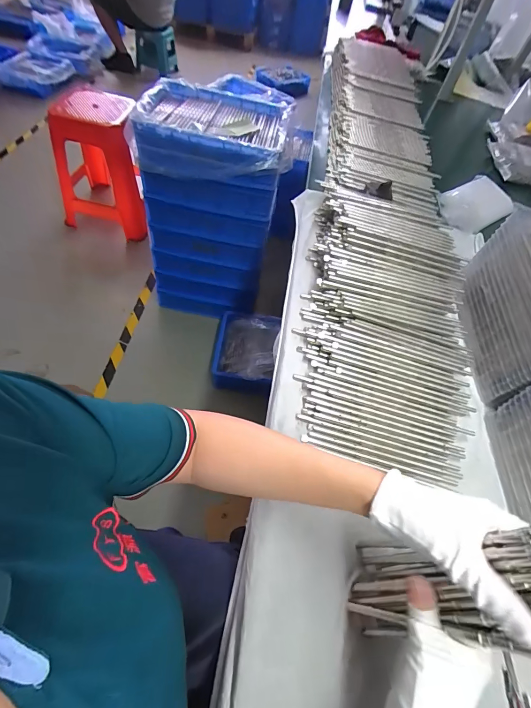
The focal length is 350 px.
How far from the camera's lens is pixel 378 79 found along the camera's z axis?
1029 millimetres

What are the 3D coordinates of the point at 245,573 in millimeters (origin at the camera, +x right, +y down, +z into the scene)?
(-22, 235, 370)

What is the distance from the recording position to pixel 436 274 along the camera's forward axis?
23.45 inches

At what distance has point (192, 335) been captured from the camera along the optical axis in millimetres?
1569

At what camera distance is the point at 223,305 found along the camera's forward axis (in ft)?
4.75

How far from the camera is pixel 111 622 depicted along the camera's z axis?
8.30 inches

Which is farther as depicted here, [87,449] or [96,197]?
[96,197]

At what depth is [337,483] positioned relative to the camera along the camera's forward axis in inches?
12.03

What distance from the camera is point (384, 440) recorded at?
1.531 ft

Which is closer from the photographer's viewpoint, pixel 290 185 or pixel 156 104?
pixel 156 104

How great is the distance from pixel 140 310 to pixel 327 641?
1.38 meters

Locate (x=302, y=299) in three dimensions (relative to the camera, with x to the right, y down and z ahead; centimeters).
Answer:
(6.4, -9.4, 59.9)

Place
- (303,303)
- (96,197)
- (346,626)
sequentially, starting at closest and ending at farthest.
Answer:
(346,626) < (303,303) < (96,197)

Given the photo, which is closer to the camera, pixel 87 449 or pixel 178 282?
pixel 87 449

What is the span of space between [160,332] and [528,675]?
4.909ft

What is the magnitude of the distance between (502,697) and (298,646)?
206 millimetres

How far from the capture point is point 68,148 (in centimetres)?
141.5

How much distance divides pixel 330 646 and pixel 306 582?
0.190ft

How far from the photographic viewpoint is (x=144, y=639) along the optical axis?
8.95 inches

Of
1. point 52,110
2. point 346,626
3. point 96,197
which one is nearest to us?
point 346,626

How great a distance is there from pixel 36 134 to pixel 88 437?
2554mm

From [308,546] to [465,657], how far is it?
0.16 meters

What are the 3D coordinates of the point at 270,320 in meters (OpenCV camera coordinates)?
(0.021, -0.127, 1.335)
